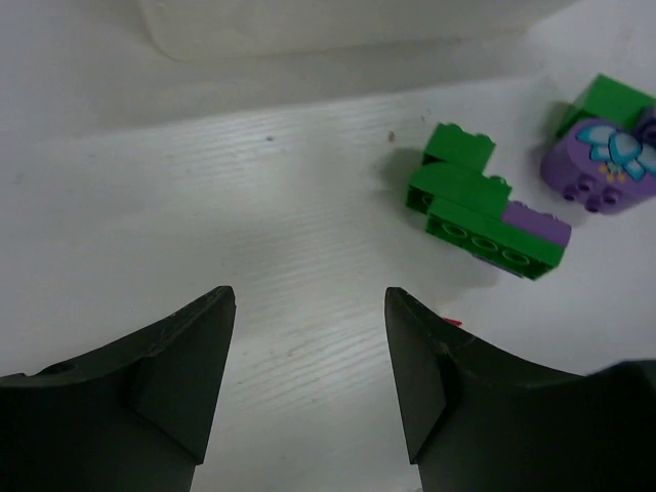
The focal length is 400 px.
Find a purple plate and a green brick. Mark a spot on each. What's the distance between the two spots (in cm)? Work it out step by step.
Purple plate: pixel (535, 220), depth ~ 18.7 cm
Green brick: pixel (615, 100), depth ~ 24.0 cm
Gap across the image ~ 10.9 cm
Depth gap = 24.0 - 18.7 = 5.3 cm
Total distance = sqrt(gap across the image**2 + depth gap**2) = sqrt(10.9**2 + 5.3**2) = 12.1 cm
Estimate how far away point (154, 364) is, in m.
0.080
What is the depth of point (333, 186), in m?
0.214
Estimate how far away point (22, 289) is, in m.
0.166
